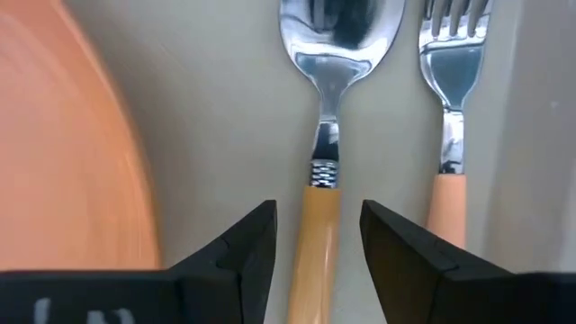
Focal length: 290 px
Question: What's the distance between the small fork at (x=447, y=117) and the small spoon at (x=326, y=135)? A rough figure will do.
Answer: About 5 centimetres.

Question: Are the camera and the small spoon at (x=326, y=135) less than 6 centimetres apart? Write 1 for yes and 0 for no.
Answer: 0

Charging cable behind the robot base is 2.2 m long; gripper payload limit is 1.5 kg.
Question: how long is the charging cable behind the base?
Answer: 2.2 m

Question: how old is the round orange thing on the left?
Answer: I can't tell its age from the photo.

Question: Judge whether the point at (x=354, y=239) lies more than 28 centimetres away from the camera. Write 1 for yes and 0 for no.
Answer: 0

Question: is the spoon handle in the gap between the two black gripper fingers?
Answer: Yes, the spoon handle lies in the gap between the fingers.

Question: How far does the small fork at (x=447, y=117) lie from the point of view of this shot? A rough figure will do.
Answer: About 11 centimetres.

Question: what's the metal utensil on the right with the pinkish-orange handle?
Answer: A fork

